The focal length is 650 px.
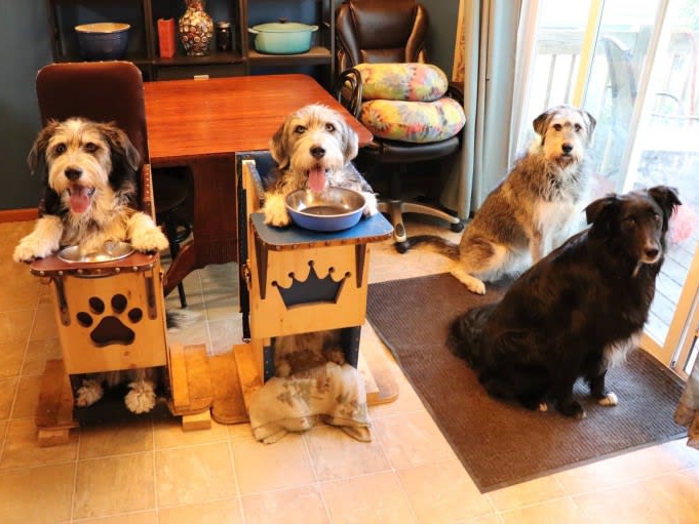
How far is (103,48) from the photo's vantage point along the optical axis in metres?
3.37

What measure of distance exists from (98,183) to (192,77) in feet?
5.85

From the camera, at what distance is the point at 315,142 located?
209 centimetres

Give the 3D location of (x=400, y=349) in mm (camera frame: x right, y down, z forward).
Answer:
(221, 377, 2815)

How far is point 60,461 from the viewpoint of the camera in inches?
85.5

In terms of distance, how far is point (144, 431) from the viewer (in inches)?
91.5

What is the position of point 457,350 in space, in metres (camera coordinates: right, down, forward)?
(0.46, 0.38, 2.79)

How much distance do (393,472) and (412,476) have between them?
0.21 feet

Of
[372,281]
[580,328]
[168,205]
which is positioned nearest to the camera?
[580,328]

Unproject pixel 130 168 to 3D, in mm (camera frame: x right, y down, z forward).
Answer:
(-737, -315, 2171)

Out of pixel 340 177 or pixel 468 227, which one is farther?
pixel 468 227

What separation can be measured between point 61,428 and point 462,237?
83.2 inches

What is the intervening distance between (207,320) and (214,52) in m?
1.68

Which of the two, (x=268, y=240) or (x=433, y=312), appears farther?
(x=433, y=312)

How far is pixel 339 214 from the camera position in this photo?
1.98 m

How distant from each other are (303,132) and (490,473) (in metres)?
1.31

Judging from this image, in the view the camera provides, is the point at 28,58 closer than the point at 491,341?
No

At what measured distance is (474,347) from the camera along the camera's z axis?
269 cm

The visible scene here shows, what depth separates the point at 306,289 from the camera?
7.17 ft

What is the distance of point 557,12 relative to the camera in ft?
11.5

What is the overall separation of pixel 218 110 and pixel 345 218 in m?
1.34

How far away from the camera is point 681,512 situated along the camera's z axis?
6.91 ft

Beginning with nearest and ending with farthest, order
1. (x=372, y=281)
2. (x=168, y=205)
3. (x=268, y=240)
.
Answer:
(x=268, y=240) < (x=168, y=205) < (x=372, y=281)
